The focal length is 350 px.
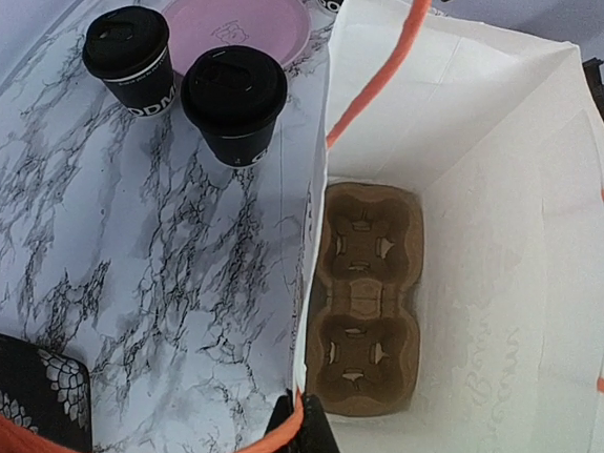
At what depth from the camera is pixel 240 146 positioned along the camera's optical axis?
0.30 meters

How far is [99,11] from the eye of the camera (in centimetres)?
41.3

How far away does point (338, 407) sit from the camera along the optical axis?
254mm

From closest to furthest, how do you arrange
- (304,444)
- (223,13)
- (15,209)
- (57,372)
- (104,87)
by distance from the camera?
(304,444), (57,372), (15,209), (104,87), (223,13)

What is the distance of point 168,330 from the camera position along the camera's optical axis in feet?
1.07

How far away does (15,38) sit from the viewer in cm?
36.5

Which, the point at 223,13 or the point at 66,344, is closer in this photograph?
the point at 66,344

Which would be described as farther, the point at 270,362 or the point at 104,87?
the point at 104,87

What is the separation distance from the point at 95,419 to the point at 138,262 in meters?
0.18

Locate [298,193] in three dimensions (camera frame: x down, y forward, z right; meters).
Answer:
(-0.034, 0.373, -0.003)

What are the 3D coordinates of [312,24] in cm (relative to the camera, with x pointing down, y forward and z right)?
(-27.6, 43.3, 1.5)

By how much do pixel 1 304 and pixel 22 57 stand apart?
1.215 ft

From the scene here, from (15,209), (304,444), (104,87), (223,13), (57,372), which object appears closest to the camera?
(304,444)

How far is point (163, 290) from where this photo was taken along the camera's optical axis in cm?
33.6

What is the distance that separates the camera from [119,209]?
0.35 meters

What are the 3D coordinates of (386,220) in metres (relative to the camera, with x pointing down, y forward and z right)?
(-0.005, 0.290, 0.070)

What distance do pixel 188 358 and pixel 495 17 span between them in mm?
697

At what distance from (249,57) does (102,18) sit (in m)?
0.16

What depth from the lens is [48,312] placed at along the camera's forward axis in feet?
1.03

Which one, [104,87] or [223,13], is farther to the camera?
[223,13]

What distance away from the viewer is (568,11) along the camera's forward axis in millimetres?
396

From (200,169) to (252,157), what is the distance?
0.07 meters

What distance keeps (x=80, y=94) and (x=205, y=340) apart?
34.7cm
